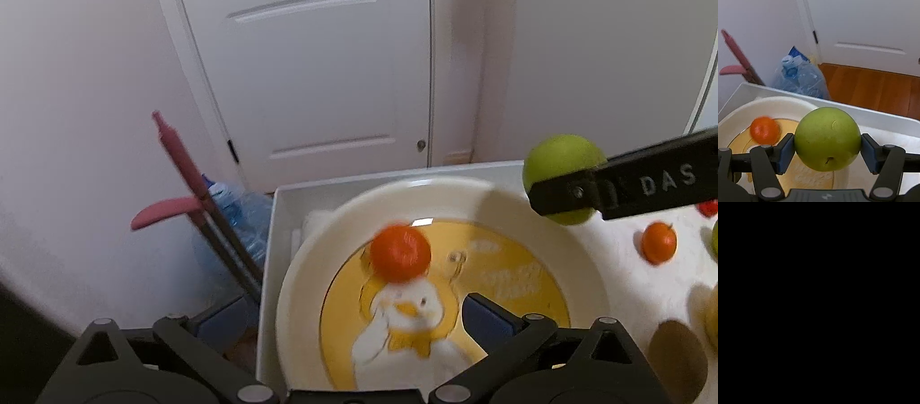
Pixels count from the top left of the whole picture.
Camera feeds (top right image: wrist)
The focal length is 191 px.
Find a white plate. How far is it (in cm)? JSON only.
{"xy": [721, 129], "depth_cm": 23.9}
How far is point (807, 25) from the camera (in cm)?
124.1
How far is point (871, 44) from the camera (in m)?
1.180
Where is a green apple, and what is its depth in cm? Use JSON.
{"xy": [827, 138], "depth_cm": 11.8}
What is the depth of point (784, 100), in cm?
24.8
